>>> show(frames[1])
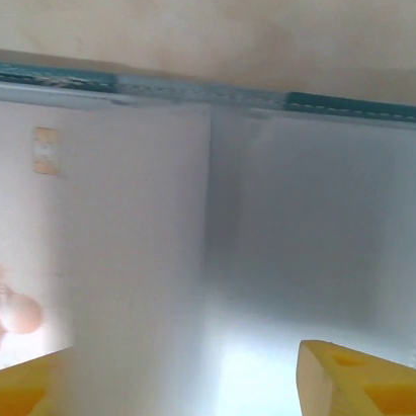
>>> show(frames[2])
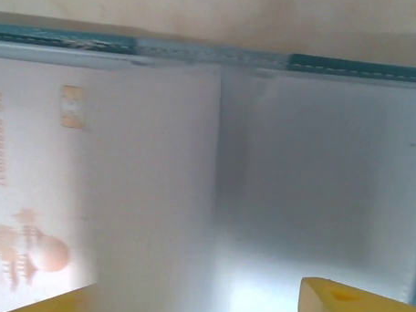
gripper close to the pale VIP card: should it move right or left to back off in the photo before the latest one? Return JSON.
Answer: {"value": "right"}
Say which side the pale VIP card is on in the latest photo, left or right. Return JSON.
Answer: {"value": "left"}
